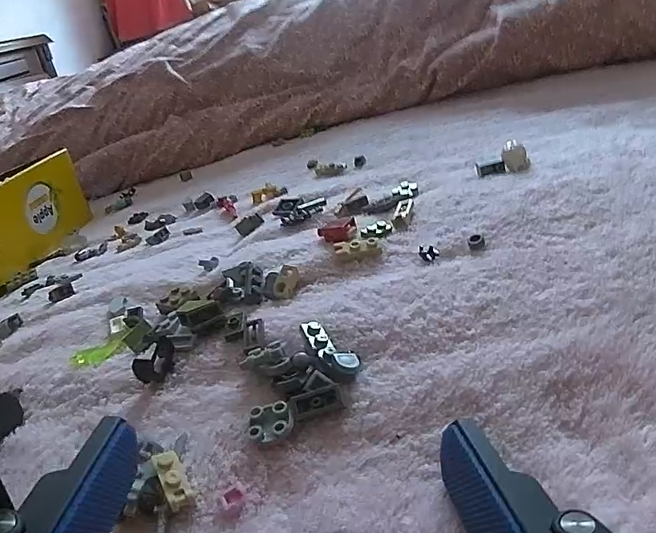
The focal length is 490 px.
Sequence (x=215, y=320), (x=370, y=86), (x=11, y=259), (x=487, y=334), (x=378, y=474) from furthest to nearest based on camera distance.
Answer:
(x=370, y=86), (x=11, y=259), (x=215, y=320), (x=487, y=334), (x=378, y=474)

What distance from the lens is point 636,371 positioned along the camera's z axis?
4.76 inches

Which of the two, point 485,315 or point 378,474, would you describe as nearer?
point 378,474

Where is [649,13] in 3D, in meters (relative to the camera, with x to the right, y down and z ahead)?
(0.371, -0.289, 0.417)

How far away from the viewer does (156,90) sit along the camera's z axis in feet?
1.996

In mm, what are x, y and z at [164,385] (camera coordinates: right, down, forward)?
(-63, 46, 180)

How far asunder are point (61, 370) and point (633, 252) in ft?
0.833

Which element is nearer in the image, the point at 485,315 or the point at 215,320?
the point at 485,315

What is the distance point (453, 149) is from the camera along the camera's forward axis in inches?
13.75

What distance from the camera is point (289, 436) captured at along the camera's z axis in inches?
5.58

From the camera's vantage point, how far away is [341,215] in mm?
283

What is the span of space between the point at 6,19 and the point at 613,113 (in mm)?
2177

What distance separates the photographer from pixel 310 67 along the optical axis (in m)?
0.551

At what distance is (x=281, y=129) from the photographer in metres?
0.525

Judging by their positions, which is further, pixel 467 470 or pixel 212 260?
pixel 212 260

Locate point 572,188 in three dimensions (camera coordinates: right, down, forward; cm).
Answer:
(12.3, -4.0, 22.4)

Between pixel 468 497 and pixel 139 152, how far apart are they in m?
0.582

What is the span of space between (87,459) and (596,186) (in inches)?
9.51

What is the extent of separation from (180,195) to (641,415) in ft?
1.445

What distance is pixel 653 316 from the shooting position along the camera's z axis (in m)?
0.136

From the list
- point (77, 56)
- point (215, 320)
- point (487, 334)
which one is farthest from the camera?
point (77, 56)

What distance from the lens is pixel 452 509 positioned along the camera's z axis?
0.345 ft

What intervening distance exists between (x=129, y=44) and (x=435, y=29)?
2325 mm
